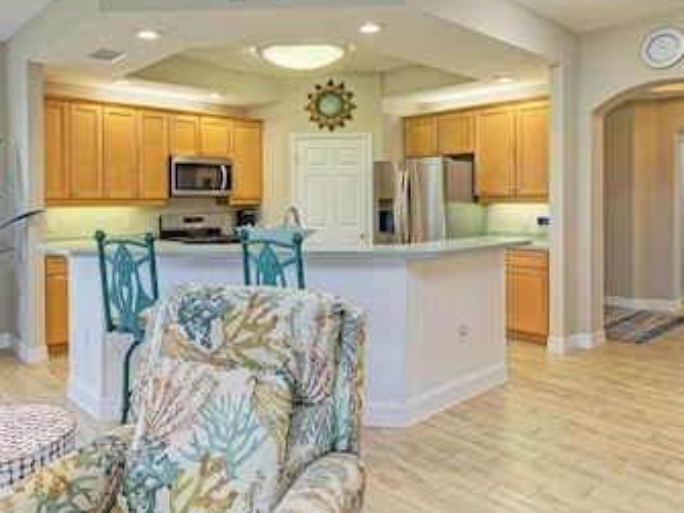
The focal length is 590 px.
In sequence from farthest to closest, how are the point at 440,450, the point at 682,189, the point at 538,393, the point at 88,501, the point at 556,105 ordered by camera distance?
the point at 682,189
the point at 556,105
the point at 538,393
the point at 440,450
the point at 88,501

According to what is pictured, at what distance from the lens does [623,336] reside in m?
5.82

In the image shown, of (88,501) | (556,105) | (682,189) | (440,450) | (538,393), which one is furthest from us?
(682,189)

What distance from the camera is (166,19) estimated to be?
3.37m

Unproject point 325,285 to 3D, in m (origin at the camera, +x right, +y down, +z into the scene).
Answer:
(-0.11, 0.16, 3.56)

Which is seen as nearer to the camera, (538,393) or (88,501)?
(88,501)

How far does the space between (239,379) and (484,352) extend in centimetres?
289

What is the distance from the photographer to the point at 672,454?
3.21 metres

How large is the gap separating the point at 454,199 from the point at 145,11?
3.74 metres

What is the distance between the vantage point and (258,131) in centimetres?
662

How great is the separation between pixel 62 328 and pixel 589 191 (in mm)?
4639

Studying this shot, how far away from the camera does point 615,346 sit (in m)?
5.43

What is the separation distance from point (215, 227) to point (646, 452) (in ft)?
15.2

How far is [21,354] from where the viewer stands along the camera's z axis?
188 inches

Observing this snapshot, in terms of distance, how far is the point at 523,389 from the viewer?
4.23 meters

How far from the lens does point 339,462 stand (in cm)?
158

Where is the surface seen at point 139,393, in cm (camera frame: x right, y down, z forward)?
(-59, 39, 171)

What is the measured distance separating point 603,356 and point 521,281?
0.89m

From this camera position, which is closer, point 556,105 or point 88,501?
point 88,501

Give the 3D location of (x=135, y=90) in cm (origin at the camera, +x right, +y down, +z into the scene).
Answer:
(-205, -165, 557)

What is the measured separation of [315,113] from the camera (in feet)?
20.9

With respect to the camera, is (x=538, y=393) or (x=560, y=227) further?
(x=560, y=227)

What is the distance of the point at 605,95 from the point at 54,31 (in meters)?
4.33
